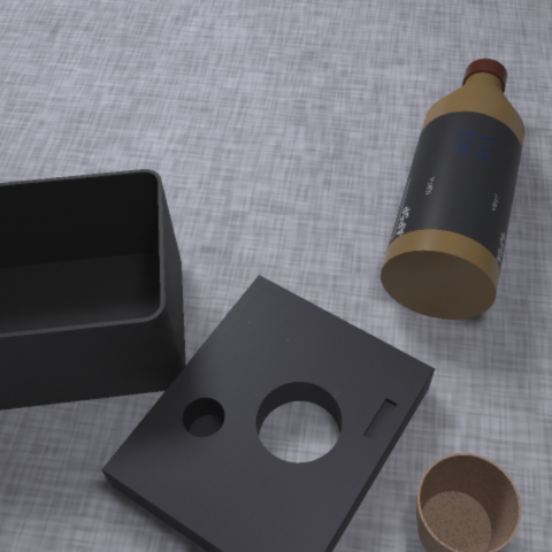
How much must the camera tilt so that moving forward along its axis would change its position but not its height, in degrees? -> 56
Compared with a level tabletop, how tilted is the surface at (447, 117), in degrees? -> 32
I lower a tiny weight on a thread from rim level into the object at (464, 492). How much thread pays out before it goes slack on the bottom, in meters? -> 0.041
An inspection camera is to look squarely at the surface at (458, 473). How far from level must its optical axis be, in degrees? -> 7
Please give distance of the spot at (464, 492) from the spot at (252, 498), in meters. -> 0.113
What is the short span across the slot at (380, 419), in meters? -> 0.007
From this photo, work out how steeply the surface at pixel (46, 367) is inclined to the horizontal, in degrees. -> 90
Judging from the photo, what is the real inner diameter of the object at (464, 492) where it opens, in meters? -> 0.046
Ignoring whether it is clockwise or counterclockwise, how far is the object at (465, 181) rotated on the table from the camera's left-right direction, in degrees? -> 72
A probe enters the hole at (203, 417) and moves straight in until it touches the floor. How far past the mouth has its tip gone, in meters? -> 0.024
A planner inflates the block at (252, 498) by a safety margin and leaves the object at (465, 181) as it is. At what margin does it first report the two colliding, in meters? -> 0.034
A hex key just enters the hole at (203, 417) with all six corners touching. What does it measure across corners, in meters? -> 0.023
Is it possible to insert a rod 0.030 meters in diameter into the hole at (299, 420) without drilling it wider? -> Yes
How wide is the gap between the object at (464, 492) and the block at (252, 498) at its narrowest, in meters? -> 0.025
